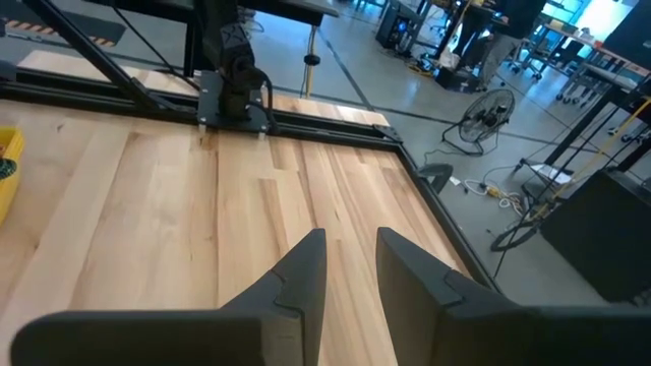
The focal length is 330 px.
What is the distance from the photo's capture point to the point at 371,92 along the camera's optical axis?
342.2cm

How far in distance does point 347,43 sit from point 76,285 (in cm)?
468.0

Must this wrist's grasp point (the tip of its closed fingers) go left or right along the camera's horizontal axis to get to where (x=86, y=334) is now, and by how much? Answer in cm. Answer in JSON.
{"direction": "left", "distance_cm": 3.5}

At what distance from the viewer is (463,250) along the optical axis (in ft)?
1.804

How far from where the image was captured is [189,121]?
590 mm

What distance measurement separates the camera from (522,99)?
499.7 cm

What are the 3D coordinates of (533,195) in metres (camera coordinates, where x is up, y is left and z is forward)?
(-0.087, -1.692, 2.633)

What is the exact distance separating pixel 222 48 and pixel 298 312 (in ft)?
1.762

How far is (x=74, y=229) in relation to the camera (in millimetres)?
374

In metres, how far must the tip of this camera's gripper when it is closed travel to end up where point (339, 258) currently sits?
0.368

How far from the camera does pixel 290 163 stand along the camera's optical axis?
0.600 m

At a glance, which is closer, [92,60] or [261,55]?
[92,60]

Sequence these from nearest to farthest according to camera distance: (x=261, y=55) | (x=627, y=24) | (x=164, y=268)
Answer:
(x=164, y=268), (x=627, y=24), (x=261, y=55)

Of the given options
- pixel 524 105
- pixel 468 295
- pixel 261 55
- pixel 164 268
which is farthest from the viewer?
pixel 524 105

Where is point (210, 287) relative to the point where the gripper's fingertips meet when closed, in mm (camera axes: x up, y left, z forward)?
(-98, 139, 265)

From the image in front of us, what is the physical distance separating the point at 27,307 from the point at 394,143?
65.4cm

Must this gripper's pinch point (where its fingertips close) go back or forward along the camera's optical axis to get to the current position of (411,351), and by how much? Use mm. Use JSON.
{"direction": "back", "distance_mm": 32}

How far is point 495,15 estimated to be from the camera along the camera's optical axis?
3.965 metres

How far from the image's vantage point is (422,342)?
71 millimetres

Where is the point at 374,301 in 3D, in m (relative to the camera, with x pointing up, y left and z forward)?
(-0.152, -0.068, 0.430)

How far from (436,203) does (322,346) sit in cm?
36.5

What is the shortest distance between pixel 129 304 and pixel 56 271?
0.272 ft

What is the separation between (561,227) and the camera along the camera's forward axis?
2195mm

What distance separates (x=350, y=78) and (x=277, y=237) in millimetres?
3304

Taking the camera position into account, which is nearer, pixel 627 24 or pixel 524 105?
pixel 627 24

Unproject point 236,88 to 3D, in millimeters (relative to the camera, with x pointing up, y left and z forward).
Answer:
(167, 151, 574)
